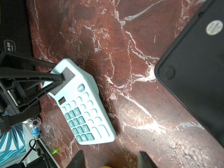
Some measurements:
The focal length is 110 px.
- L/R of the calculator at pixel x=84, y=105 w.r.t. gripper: Left
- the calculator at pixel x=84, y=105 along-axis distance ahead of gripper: 0.100m
